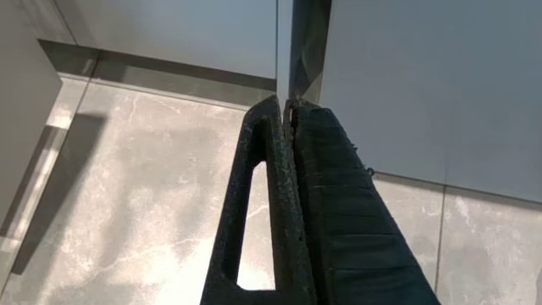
**Question:** Tell me if point (93, 142) is farther away than point (4, 80).
**Answer:** Yes.

**Question:** Can you tell how far the grey floor tiles at pixel (122, 238) is from the camera? Measure in m. Number only.
**Answer:** 0.82

**Question:** Find the distance between point (165, 186) and the grey floor tiles at pixel (122, 238). Measure in m. Number only.
**Answer:** 0.10

**Question:** How far would I have to move to get from point (4, 80) to point (280, 66) in a straight line? Measure in m. Number only.
**Answer:** 0.37

**Question:** Could you tell me how far apart point (482, 95) and point (83, 12) really are? Measure in m. Number only.
**Answer:** 0.53

**Question:** Of point (482, 95) and point (165, 186), which lies nearer to the camera?
**Answer:** point (482, 95)

**Question:** Give me the depth of point (280, 66). Measure in m. Number only.
**Answer:** 0.78

